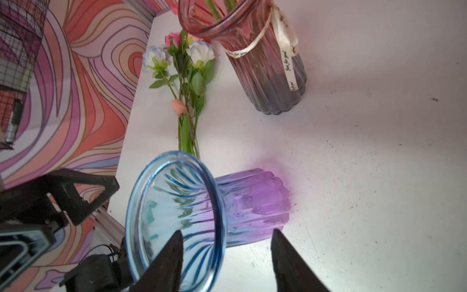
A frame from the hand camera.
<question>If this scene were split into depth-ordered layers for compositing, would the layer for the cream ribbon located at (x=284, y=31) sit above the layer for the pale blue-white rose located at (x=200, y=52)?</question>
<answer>Yes</answer>
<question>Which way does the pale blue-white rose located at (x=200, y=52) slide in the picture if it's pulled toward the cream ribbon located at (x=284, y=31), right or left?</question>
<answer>Right</answer>
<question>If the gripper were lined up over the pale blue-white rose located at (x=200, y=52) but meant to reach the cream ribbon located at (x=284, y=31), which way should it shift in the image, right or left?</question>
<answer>Right</answer>
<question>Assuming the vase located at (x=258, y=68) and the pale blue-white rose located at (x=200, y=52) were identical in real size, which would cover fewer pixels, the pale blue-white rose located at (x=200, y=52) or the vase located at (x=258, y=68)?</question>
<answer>The pale blue-white rose</answer>
